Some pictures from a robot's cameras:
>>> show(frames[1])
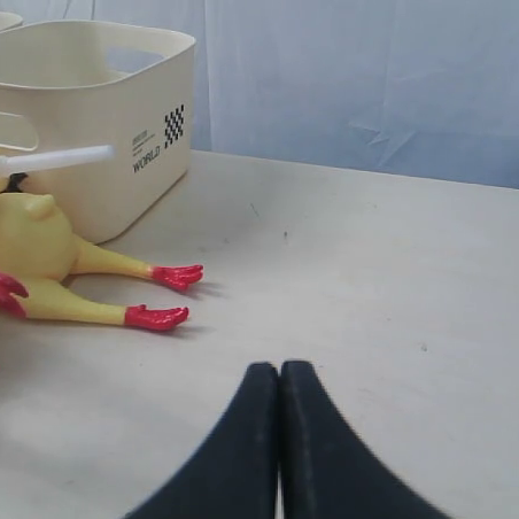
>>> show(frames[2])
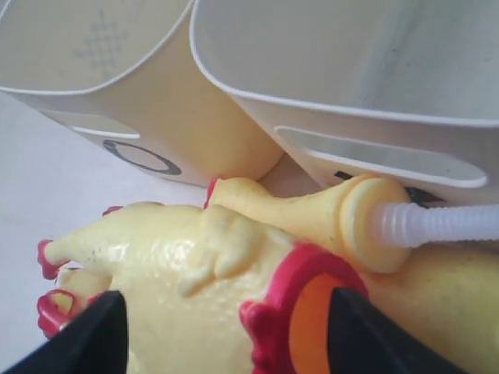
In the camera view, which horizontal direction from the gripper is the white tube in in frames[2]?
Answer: right
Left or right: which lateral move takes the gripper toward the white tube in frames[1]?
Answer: left
